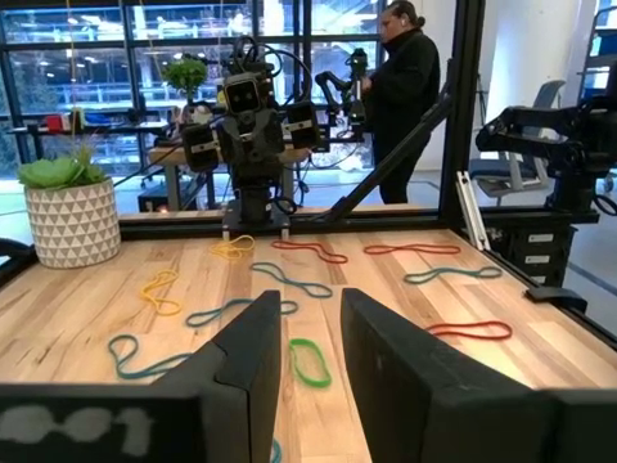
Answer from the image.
[request] Of the spot at (519, 360) and the spot at (384, 362), which lies nearer to the camera?
[reply] the spot at (384, 362)
[request] Depth-wise, which is further back, the spot at (211, 300) or the spot at (332, 52)?
[reply] the spot at (332, 52)
[request] How far are the spot at (62, 306) and the spot at (384, 362) from each other?
[reply] 54.7 cm
[request] How far away does the spot at (291, 23) sit from the point where this was shot?
[reply] 381.9 cm
[request] Distance to the spot at (50, 100) exceeds distance to the spot at (62, 306) by how much?
[reply] 316.7 cm
[request] distance from the spot at (50, 100) to the spot at (211, 300)?
[reply] 409.1 cm
